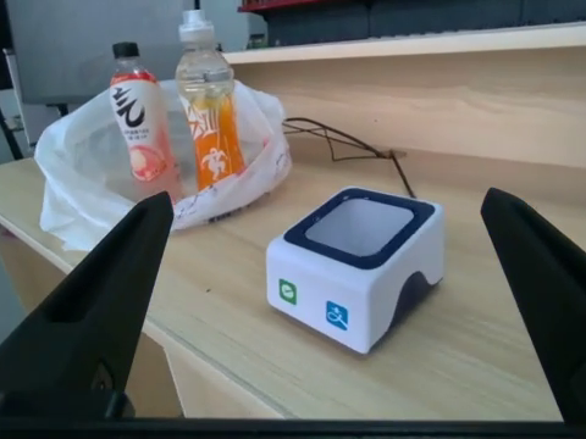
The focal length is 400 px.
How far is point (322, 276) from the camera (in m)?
0.270
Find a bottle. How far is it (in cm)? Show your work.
Location: (203, 72)
Endpoints: (182, 102), (232, 92)
Size in the image = sqrt((232 - 182)^2 + (102 - 92)^2) = 51 px
Physical size: about 6.0 cm
Distance = focal length * physical size / size in the image = 400 * 6.0 / 51 = 47.1 cm
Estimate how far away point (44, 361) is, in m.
0.067
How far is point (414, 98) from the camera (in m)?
0.637
